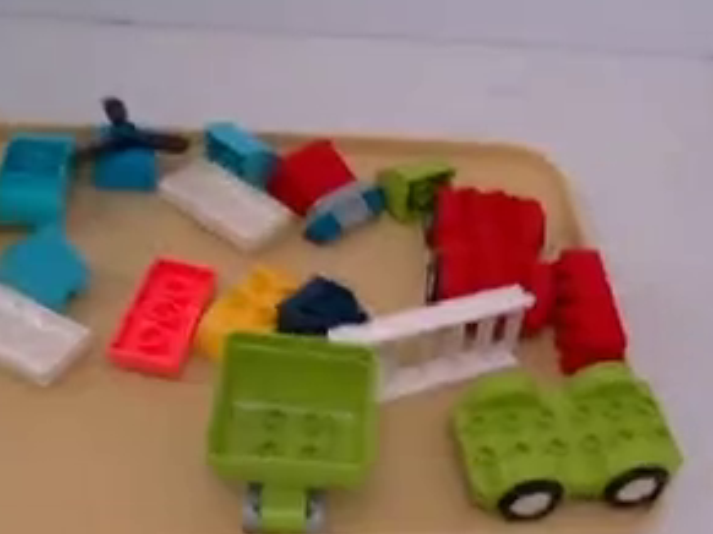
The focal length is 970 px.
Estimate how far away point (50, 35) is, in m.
0.60
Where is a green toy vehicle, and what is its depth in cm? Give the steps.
Position in the image: (591, 434)
Edges: (461, 453), (668, 426)
Size in pixels = √((668 - 461)² + (453 - 426)²) = 209 px
True size ≈ 9.1 cm
Distance from the camera = focal length × true size / size in pixels = 970 × 9.1 / 209 = 42.2 cm
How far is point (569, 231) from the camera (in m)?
0.54
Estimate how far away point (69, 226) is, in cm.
49.0
